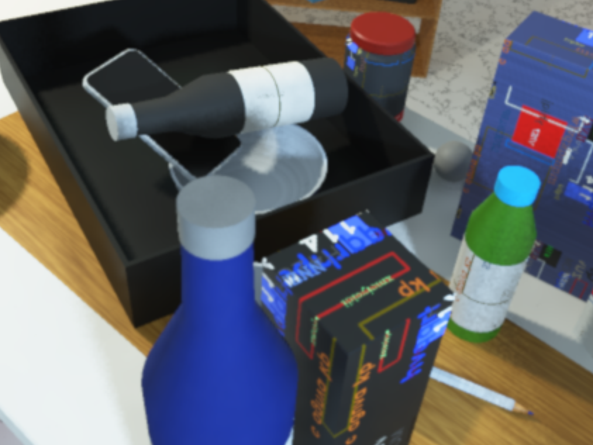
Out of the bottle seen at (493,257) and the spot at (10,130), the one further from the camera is the spot at (10,130).
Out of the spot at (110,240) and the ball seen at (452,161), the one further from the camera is the ball seen at (452,161).
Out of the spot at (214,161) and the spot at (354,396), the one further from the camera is the spot at (214,161).
